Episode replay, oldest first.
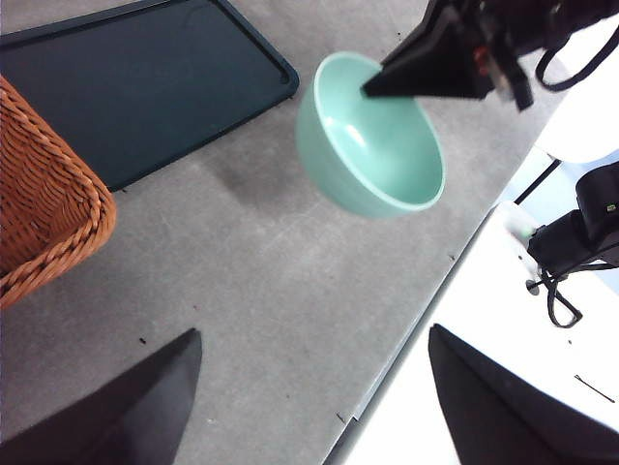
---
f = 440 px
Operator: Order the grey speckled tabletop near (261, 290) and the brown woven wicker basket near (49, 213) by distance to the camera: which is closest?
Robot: The brown woven wicker basket
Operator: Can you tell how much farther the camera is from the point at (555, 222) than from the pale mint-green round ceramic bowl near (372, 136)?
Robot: 15 cm
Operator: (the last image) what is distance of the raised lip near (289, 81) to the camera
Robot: 49 cm
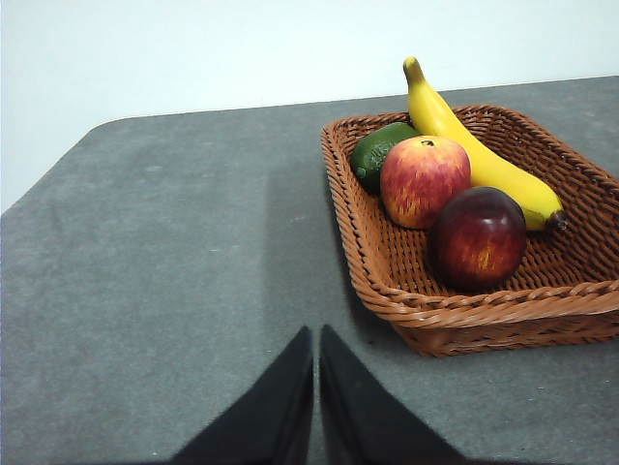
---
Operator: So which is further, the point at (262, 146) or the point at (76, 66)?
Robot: The point at (76, 66)
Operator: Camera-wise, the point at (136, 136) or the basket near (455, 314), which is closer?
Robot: The basket near (455, 314)
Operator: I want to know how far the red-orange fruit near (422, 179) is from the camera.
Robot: 32 cm
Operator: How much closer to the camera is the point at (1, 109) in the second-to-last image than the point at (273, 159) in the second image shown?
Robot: 24 cm
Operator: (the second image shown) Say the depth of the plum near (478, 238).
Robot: 26 cm
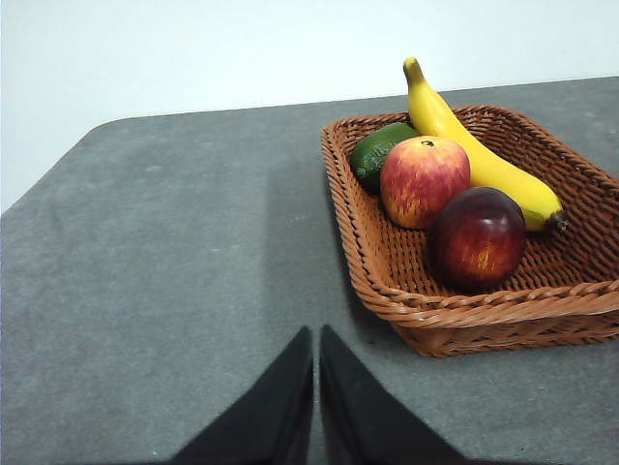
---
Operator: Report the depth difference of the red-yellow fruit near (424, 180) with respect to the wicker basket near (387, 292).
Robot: 10 cm
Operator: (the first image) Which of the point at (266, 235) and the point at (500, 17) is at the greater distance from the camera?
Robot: The point at (266, 235)
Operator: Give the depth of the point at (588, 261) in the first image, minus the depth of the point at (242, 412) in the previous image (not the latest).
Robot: 39 cm
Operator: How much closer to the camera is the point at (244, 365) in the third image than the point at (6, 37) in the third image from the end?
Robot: 10 cm
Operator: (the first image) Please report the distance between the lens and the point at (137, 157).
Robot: 37 cm
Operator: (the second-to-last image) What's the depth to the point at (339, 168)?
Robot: 35 cm
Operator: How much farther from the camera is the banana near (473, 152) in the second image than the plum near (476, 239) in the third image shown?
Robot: 11 cm
